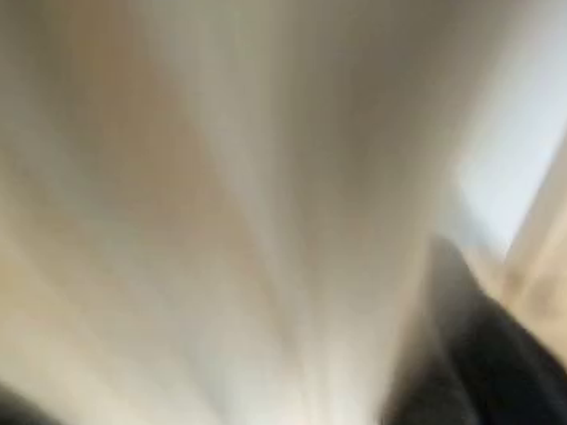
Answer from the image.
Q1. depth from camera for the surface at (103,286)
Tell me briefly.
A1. Approximately 7.1 centimeters.

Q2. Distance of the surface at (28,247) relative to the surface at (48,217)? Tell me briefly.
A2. 0.6 centimeters or so.

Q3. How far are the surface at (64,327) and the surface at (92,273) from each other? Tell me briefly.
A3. Roughly 1.2 centimeters.

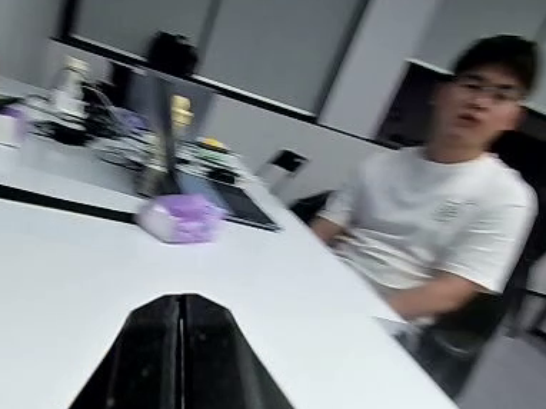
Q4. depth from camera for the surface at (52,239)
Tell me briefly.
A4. Approximately 53.8 centimeters.

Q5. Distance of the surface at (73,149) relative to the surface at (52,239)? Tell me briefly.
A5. 59.2 centimeters or so.

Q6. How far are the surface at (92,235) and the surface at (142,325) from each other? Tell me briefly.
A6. Roughly 57.5 centimeters.

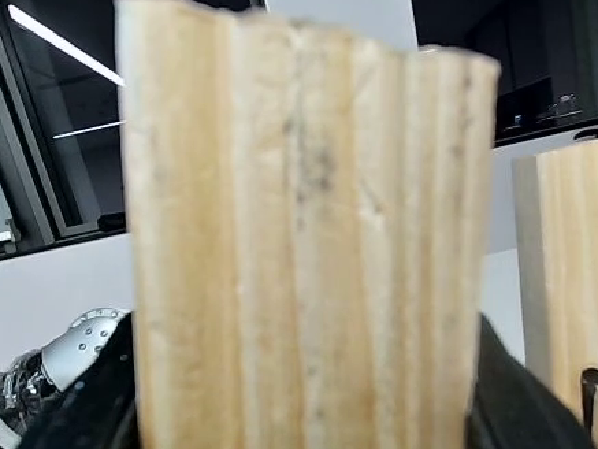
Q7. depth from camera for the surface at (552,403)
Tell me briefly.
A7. Approximately 5.8 centimeters.

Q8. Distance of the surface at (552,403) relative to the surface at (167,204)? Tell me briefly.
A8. 6.3 centimeters or so.

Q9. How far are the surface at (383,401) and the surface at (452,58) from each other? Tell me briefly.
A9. Roughly 4.9 centimeters.

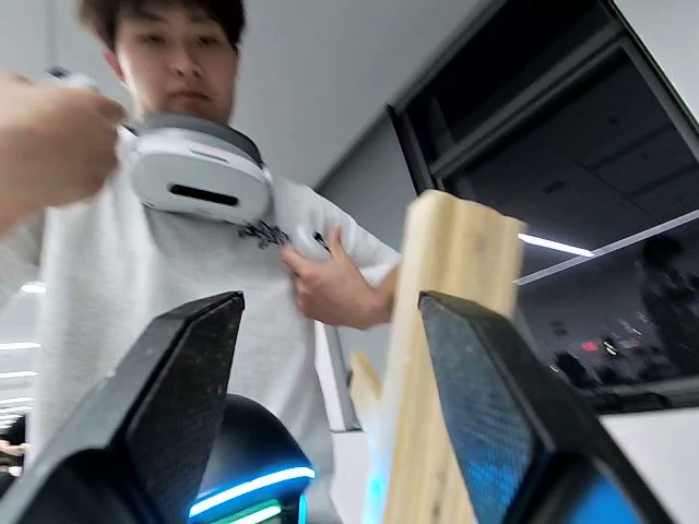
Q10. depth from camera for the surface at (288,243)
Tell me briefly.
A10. Approximately 47.3 centimeters.

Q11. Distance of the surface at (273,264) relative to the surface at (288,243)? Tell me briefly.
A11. 4.0 centimeters or so.

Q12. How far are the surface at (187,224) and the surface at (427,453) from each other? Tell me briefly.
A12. Roughly 38.5 centimeters.

